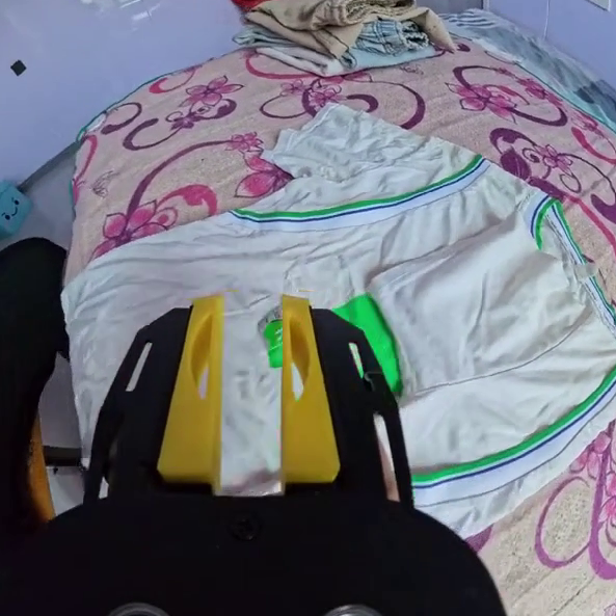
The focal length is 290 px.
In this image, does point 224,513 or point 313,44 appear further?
point 313,44

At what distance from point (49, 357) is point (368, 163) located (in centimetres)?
52.0

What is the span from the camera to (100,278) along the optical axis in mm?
305

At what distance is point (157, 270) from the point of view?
0.980ft

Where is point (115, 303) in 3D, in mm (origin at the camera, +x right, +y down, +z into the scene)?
(-218, -4, 287)

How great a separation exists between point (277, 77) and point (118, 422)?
0.669 metres

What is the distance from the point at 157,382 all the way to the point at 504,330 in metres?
0.281

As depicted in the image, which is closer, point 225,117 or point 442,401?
point 442,401

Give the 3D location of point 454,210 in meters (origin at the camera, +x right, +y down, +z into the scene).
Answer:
(0.168, -0.107, 0.303)

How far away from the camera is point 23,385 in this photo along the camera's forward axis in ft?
0.875

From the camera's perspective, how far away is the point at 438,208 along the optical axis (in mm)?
306

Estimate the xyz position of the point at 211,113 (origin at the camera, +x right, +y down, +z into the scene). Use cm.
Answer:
(-16.5, -36.1, 45.1)

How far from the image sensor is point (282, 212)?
31.5 centimetres

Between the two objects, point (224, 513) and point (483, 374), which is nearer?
point (224, 513)

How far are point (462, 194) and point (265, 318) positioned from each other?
0.885 ft

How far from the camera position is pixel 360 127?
0.389m

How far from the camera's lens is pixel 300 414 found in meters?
0.073

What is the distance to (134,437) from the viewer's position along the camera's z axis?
59 millimetres

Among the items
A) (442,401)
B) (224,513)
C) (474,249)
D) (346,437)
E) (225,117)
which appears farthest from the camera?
(225,117)

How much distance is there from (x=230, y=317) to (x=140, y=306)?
0.350 feet

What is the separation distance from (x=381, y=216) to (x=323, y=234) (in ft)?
0.222

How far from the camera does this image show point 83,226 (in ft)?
1.183

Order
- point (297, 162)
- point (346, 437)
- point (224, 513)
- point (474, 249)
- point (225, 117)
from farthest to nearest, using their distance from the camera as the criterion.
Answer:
point (225, 117) → point (297, 162) → point (474, 249) → point (346, 437) → point (224, 513)
